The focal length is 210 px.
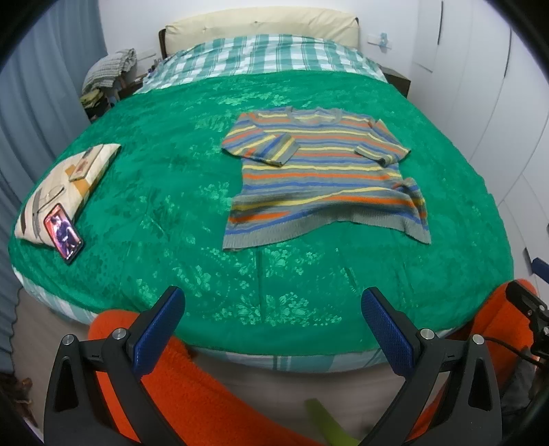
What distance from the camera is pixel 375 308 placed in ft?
0.314

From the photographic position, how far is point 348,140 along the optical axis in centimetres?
46.6

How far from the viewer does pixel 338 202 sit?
321mm

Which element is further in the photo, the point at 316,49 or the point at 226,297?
the point at 316,49

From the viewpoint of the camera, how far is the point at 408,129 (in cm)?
52.4

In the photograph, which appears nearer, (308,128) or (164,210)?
(164,210)

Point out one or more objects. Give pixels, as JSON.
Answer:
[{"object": "pillow", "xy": [69, 178]}]

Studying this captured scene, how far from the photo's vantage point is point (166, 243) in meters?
0.327

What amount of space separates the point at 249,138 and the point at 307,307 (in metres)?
0.390

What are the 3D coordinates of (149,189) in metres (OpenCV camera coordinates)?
(-0.269, -0.083, 0.408)

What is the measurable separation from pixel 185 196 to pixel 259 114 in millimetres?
334

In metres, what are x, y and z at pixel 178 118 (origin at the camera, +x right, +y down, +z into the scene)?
(-0.314, -0.368, 0.602)

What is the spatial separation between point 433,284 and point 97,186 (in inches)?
31.80

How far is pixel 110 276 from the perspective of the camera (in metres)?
0.290

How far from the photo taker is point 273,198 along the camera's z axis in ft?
1.127

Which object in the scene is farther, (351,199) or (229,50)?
(229,50)

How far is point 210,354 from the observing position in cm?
25.3

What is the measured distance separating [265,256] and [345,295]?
0.129m
